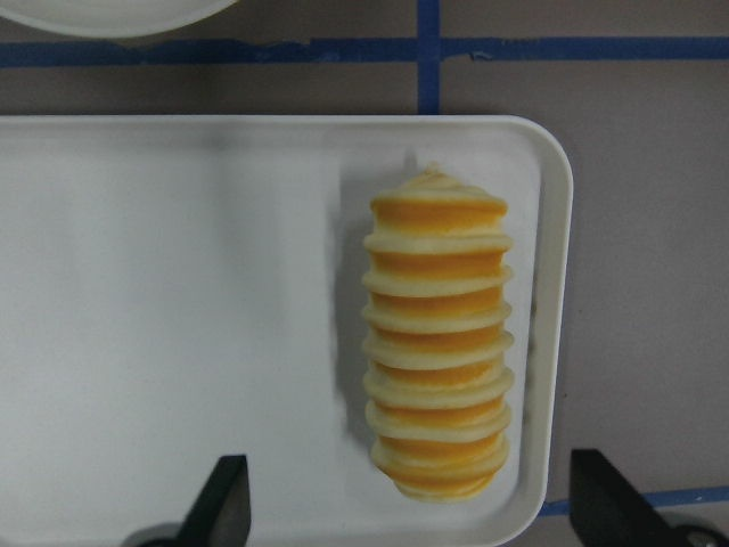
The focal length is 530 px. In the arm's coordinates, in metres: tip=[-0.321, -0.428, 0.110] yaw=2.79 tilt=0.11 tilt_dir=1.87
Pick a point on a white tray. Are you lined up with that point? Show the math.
White tray: at (183, 262)
Spot straight below the gripper: (384, 381)
Error right in the image ≈ -0.090 m
Error up in the image ≈ 0.050 m
Image right, in the arm's axes = (cos(yaw), sin(yaw)) = (cos(2.79), sin(2.79)) = (-0.939, 0.344)
Image up, in the arm's axes = (-sin(yaw), cos(yaw)) = (-0.344, -0.939)
Move = error right * image right + error up * image up = -0.090 * (-0.939, 0.344) + 0.050 * (-0.344, -0.939) = (0.067, -0.078) m
Target = tip + move = (-0.321, -0.428) + (0.067, -0.078) = (-0.254, -0.506) m
Length of the move = sqrt(0.067^2 + (-0.078)^2) = 0.103 m
Lined up (within 0.02 m)? 0.103 >= 0.02, so no
